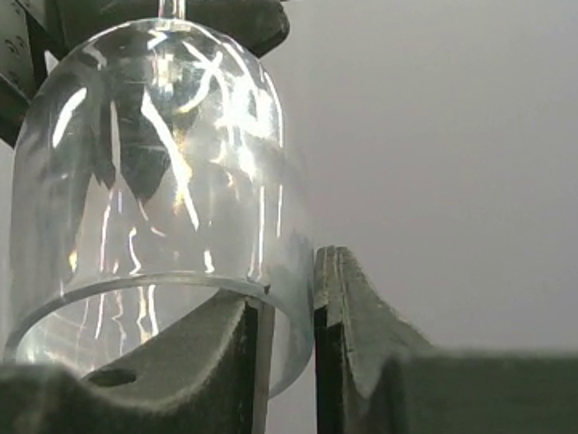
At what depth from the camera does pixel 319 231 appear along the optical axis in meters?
0.719

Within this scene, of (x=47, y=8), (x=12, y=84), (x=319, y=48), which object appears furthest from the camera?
(x=319, y=48)

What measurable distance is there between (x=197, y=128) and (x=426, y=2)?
26.04 inches

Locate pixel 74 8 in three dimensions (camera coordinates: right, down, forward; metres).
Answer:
(-0.084, -0.081, 0.247)

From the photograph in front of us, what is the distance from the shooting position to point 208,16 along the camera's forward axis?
21.1 centimetres

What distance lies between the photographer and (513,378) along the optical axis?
0.033 metres

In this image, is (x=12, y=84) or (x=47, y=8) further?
(x=47, y=8)

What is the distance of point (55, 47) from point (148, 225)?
0.470ft

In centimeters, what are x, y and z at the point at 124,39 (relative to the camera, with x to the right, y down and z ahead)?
(-3.8, -4.1, 14.7)

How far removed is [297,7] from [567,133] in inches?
14.58

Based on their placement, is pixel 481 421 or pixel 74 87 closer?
pixel 481 421

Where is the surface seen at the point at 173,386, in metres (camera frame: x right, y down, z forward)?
(-0.012, 0.018, 0.069)

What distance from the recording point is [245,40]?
0.204 meters

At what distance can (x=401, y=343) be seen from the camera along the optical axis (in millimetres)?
85

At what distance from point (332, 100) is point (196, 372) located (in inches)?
27.23

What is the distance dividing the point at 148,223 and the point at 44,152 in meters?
0.034

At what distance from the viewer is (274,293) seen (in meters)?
0.121

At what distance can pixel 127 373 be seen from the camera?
75mm

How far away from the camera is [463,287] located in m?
0.643

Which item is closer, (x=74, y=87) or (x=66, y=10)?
(x=74, y=87)

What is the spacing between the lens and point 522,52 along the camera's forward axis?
0.666m

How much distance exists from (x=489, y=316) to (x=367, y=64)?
320 mm

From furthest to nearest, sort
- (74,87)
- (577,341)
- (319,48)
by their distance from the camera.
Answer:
(319,48)
(577,341)
(74,87)
